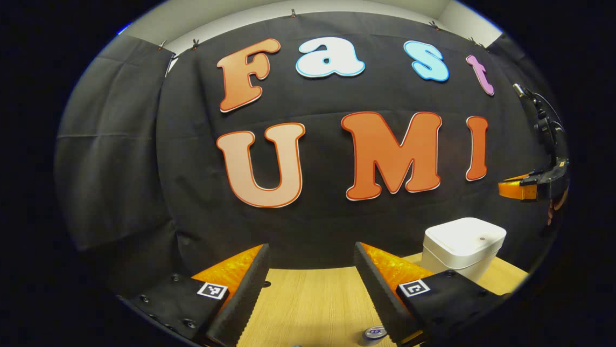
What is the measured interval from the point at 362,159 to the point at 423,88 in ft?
1.29

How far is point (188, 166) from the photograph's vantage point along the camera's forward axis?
0.54 m

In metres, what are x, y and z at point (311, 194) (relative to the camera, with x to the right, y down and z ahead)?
(0.012, 0.078, 0.570)

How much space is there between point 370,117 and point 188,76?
0.79 meters

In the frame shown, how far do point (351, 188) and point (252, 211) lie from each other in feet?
1.20

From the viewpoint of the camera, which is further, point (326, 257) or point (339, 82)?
point (326, 257)

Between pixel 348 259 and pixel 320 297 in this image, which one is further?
pixel 348 259

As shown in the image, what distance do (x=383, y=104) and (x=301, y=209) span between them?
0.49 metres

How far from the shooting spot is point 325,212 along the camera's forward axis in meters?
0.58

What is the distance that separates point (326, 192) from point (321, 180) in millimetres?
48

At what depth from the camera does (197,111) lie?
548 millimetres

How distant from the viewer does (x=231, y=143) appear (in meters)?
0.56

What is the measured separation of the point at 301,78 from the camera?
1.664ft

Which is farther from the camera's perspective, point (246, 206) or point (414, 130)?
point (246, 206)

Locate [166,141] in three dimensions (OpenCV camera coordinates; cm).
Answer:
(-56.0, -13.9, 50.3)

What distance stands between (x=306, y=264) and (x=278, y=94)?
0.75 meters

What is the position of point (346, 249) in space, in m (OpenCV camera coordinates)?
(0.148, 0.337, 0.601)

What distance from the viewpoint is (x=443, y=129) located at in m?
0.46

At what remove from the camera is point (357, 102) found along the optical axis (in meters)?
0.50

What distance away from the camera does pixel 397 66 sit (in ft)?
1.50

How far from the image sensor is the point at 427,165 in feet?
1.66
